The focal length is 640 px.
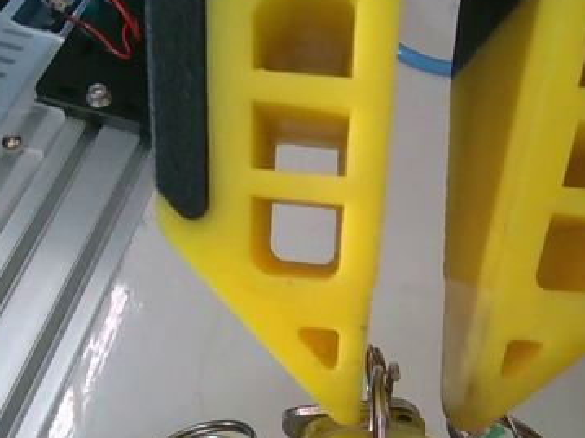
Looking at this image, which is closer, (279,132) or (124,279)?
(279,132)

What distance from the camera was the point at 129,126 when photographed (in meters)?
0.363

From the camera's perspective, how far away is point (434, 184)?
36.5 cm

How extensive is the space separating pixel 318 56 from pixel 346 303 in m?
0.031

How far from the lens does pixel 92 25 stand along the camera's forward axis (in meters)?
0.386

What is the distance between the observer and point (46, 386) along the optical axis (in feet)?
0.953

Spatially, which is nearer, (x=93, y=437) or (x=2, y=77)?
(x=93, y=437)

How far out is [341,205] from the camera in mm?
74

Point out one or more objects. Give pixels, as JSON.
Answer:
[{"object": "keyring", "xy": [382, 401]}]

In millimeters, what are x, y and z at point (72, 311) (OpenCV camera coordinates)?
(-101, 43, 310)

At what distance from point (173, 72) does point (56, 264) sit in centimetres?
27.4

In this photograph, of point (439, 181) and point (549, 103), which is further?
point (439, 181)

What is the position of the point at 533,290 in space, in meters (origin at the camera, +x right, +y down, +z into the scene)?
(0.029, 0.009, 0.075)

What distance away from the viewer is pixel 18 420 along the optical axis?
0.282 metres

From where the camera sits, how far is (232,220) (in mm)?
74

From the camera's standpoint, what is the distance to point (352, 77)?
2.68 inches

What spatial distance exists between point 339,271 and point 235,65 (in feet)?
0.085
